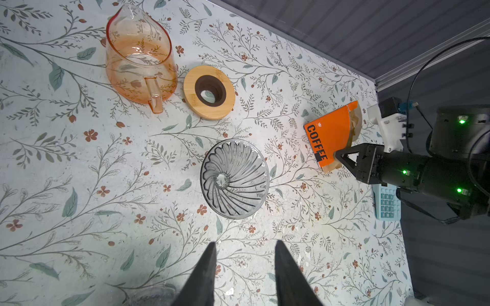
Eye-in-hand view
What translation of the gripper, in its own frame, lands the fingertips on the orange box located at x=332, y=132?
205mm right, 49mm down, 308mm forward

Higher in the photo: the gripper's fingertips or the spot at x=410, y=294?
The gripper's fingertips

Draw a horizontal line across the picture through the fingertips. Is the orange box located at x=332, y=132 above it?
Yes

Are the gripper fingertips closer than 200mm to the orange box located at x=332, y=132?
No

